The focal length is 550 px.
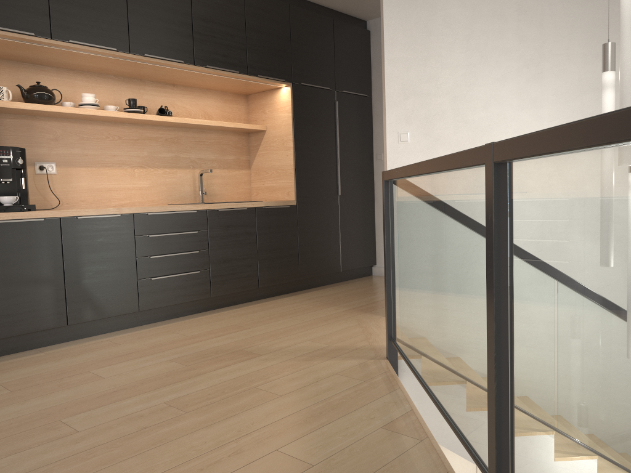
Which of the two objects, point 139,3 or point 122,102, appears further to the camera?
point 122,102

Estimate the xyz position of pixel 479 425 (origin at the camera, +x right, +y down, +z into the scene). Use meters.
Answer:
(0.47, 0.54, 1.55)

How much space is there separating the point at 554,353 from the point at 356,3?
4.80 m

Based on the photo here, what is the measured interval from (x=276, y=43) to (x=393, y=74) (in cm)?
143

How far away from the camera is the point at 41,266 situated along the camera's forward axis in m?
3.34

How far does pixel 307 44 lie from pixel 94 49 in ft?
6.82

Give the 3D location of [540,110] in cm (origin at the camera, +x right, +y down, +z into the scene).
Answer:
(158, -88, 384)

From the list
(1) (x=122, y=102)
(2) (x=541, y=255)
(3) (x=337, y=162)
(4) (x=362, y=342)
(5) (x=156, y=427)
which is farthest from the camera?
(3) (x=337, y=162)

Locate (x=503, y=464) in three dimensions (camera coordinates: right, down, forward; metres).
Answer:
(0.47, 0.57, 1.37)

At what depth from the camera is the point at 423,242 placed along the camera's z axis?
2.14 m

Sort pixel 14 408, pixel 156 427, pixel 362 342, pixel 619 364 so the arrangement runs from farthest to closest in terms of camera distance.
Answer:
pixel 362 342 → pixel 14 408 → pixel 156 427 → pixel 619 364

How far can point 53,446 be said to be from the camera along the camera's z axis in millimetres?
2012

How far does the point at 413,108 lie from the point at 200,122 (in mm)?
1828

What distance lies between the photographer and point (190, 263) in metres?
4.14

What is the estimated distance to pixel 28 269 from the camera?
3290 millimetres

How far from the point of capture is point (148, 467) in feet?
6.00

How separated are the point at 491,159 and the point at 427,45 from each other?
2713 mm

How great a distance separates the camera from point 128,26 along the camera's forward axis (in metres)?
3.73

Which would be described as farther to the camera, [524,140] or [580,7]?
[580,7]

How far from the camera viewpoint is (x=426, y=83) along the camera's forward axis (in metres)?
3.78

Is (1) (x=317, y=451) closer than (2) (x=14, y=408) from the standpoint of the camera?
Yes

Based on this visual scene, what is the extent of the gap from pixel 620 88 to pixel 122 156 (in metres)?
3.46

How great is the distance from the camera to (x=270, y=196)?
5176 mm
